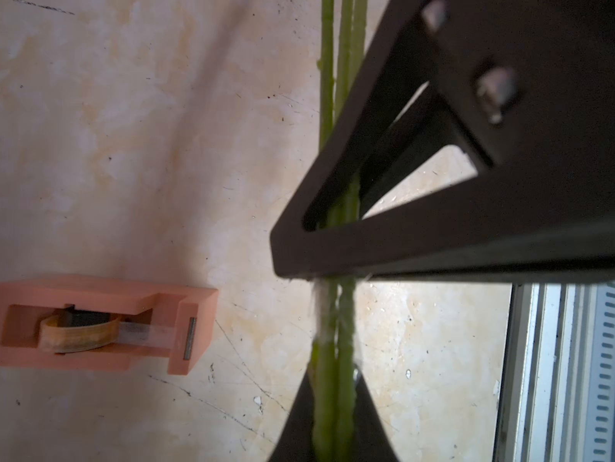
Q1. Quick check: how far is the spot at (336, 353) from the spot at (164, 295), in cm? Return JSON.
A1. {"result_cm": 16.8}

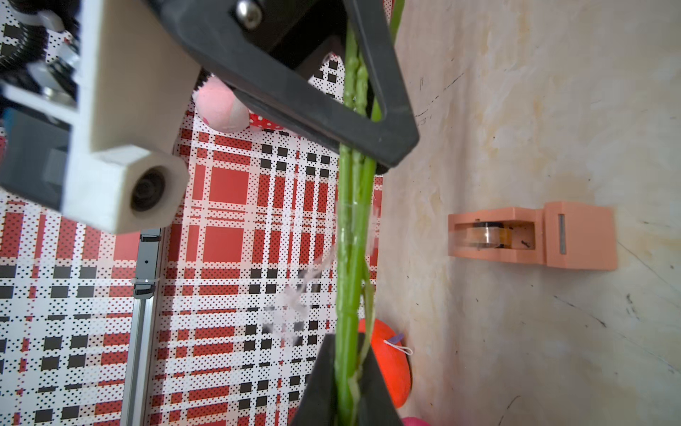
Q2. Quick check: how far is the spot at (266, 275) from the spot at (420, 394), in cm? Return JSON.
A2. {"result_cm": 35.5}

